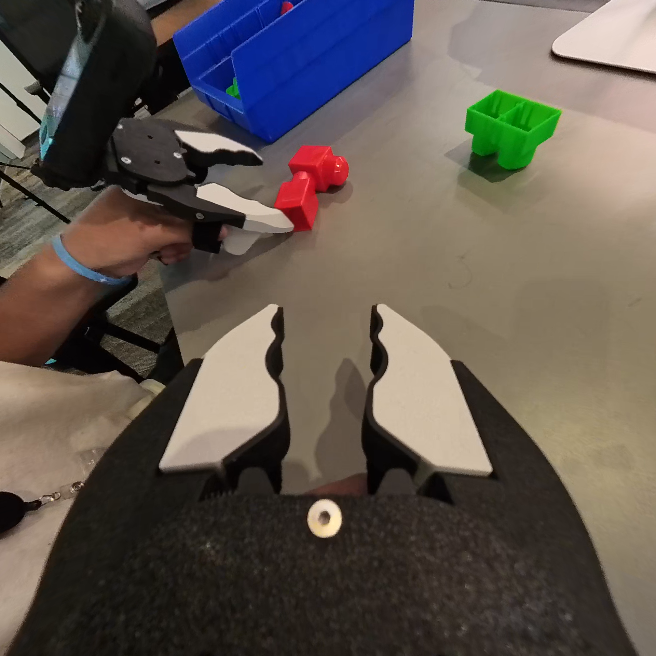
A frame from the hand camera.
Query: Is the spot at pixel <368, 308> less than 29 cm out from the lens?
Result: Yes
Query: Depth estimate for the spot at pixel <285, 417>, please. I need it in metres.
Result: 0.073 m
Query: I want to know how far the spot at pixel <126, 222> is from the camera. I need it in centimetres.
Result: 23.7 cm
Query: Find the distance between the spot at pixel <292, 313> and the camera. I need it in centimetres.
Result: 24.4 cm
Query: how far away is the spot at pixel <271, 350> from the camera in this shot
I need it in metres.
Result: 0.096 m
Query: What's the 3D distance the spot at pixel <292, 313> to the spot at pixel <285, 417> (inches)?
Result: 6.9 in
